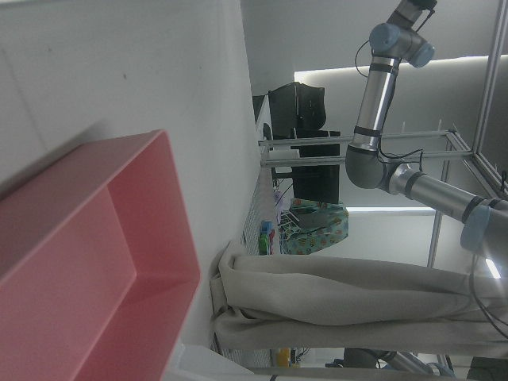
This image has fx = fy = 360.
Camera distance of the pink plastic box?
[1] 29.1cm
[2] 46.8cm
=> 2
